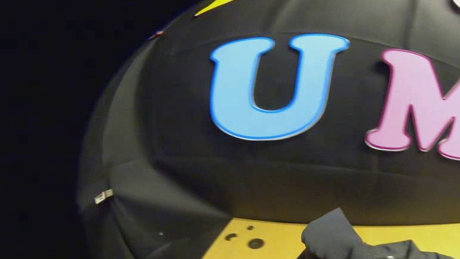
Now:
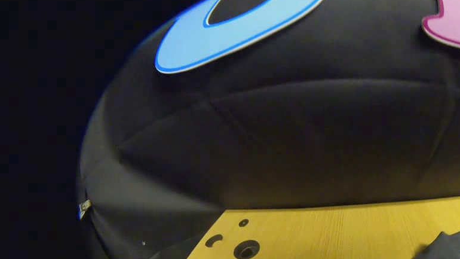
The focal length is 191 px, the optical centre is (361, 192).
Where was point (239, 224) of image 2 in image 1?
[247, 228]
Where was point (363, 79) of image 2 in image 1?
[332, 167]
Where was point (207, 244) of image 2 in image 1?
[226, 238]
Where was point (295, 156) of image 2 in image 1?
[294, 196]
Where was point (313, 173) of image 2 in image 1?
[301, 205]
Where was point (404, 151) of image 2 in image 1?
[349, 199]
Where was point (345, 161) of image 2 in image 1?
[318, 201]
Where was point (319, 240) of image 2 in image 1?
[300, 241]
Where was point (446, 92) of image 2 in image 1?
[372, 173]
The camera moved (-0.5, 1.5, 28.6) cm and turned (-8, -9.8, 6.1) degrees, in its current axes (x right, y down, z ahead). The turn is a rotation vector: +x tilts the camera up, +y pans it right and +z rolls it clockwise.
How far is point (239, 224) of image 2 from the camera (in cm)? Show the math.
In image 1: (247, 228)
Lens distortion: too large to triangulate
Estimated depth ~ 33.8 cm
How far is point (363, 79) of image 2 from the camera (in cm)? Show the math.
In image 1: (332, 167)
Lens distortion: too large to triangulate
Estimated depth ~ 19.1 cm
